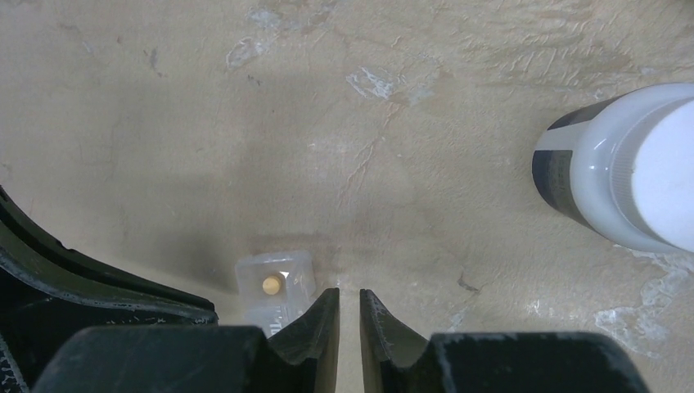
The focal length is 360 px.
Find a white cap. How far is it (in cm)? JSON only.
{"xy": [651, 179], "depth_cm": 8.5}
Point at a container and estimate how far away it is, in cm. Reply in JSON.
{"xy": [613, 157], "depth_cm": 9.6}
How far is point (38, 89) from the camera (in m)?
0.246
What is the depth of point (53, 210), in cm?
25.7
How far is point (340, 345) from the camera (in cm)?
21.0
